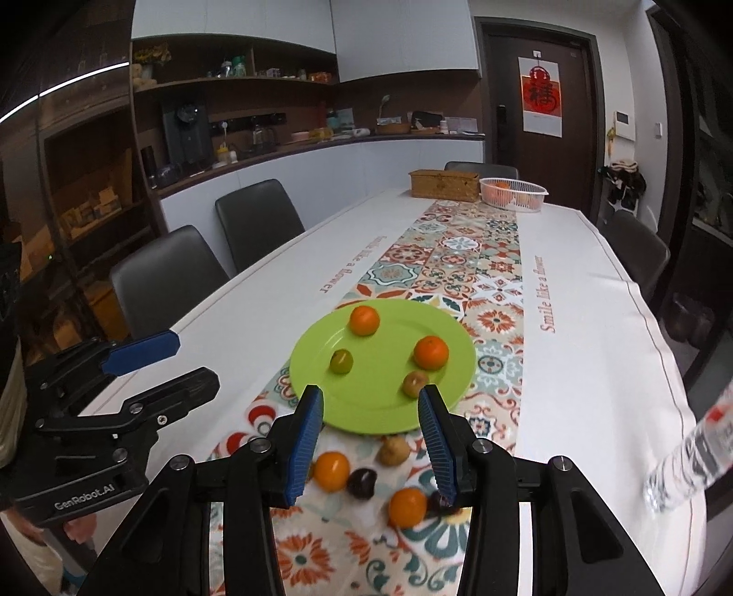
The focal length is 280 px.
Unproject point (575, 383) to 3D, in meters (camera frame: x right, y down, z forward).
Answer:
(0.248, 0.083, 0.271)

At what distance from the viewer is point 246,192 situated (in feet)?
3.37

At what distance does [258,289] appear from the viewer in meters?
0.53

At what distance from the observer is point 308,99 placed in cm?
173.1

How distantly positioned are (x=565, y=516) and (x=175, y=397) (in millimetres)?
155

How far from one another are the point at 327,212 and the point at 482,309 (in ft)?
4.68

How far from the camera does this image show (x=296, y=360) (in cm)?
33.1

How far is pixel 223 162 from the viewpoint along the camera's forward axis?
1.21m

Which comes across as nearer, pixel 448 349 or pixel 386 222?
pixel 448 349

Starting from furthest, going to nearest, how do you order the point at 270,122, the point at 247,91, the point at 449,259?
the point at 270,122 > the point at 247,91 > the point at 449,259

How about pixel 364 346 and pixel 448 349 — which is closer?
pixel 448 349

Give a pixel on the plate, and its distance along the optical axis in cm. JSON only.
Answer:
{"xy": [366, 408], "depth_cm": 28.0}

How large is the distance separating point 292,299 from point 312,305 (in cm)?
4.7

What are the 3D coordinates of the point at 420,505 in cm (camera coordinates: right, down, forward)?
(3.8, 14.5, 17.8)

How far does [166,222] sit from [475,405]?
1.07m

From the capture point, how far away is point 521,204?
812 millimetres

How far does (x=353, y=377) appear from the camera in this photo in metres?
0.32

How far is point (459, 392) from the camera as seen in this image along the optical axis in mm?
267
